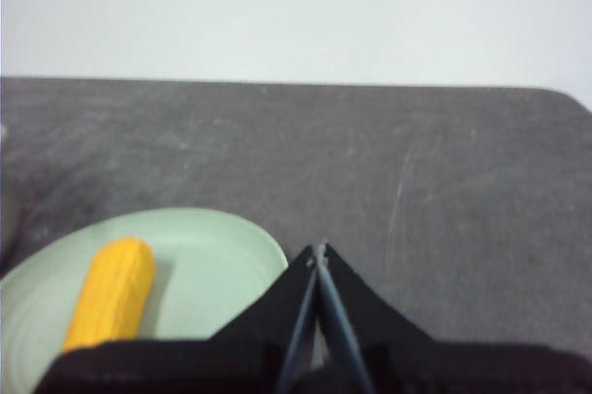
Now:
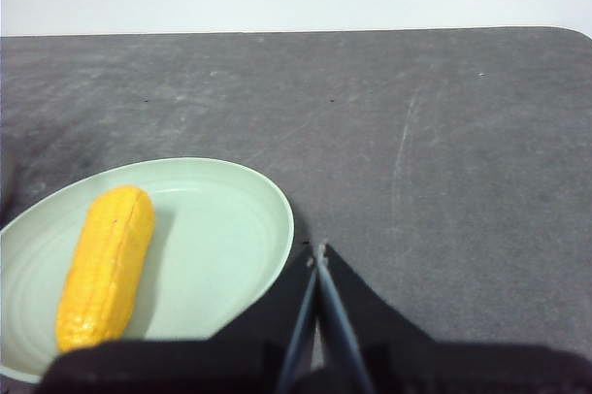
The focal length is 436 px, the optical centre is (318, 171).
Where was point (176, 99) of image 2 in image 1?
[179, 147]
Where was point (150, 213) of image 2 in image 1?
[151, 266]
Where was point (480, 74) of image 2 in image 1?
[473, 133]
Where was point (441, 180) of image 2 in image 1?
[433, 239]
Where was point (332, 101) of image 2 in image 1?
[330, 154]
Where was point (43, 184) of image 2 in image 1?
[45, 230]
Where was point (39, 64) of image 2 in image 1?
[47, 106]
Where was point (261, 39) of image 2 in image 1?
[264, 89]
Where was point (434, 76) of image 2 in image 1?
[428, 133]
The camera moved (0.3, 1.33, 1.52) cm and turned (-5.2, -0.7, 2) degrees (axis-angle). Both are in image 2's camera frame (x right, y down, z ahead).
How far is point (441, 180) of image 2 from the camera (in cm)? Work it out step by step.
Same point in image 1: (433, 239)
Lens distortion: small
With the camera's turn undone = (433, 239) rotated by (5.2, 0.7, -2) degrees = (439, 195)
Disparity in y = 195 − 180 = 15 px
Pixels from centre = 195 − 171 = 24 px
Depth = (focal length × move down − pixels from centre × move ahead) ÷ disparity = (436 × 1.33 − 24 × 1.52) ÷ 15 = (579.88 − 36.48) ÷ 15 = 543.4 ÷ 15 = 36.2 cm
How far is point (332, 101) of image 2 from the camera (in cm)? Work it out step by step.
Same point in image 1: (330, 154)
Lens distortion: small
With the camera's turn undone = (330, 154) rotated by (5.2, 0.7, -2) degrees = (334, 114)
Disparity in y = 114 − 101 = 13 px
Pixels from centre = 114 − 171 = -57 px
Depth = (focal length × move down − pixels from centre × move ahead) ÷ disparity = (436 × 1.33 − (-57) × 1.52) ÷ 13 = (579.88 − (-86.64)) ÷ 13 = 666.52 ÷ 13 = 51.3 cm
